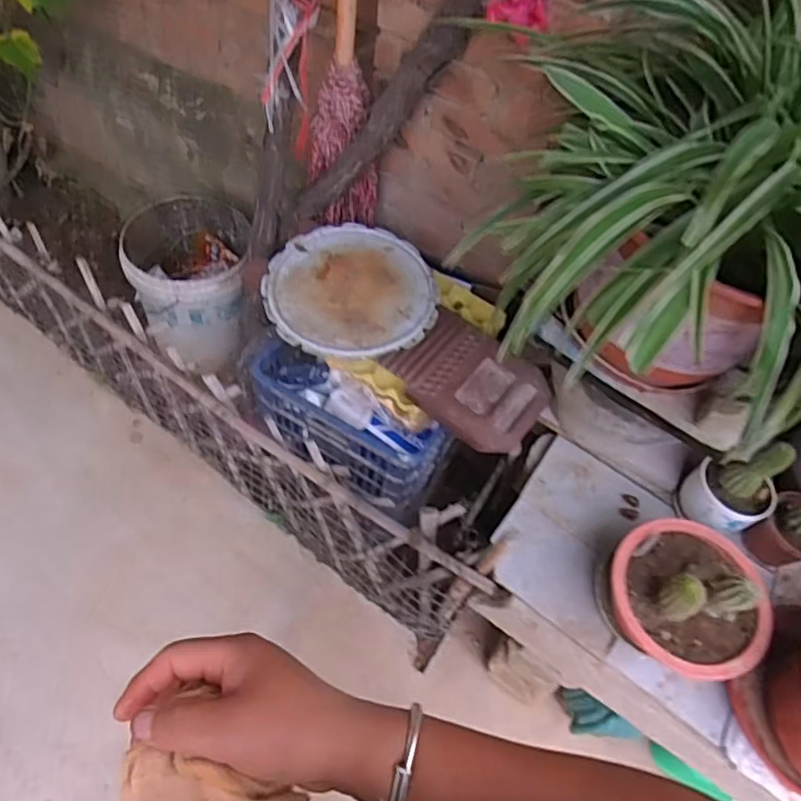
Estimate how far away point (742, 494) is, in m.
0.843
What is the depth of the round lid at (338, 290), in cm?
106.8
